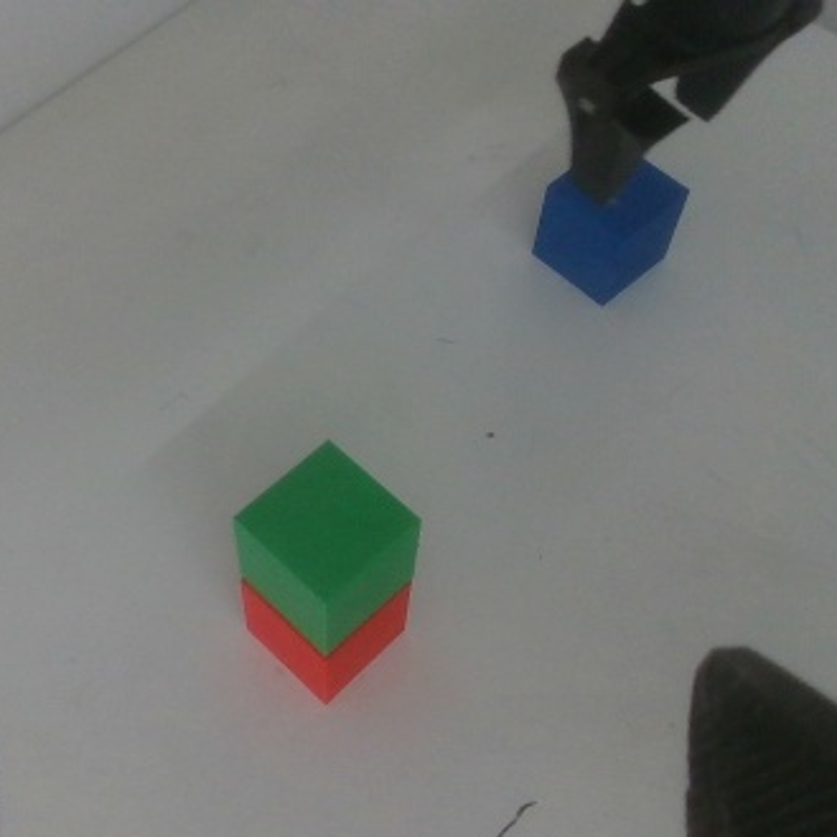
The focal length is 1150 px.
In this shot, the vertical image direction of the green cube at (324, 530) with respect to the blue cube at (601, 242) is down.
To reach the green cube at (324, 530), the blue cube at (601, 242) would have to move horizontally in the image, toward the left.
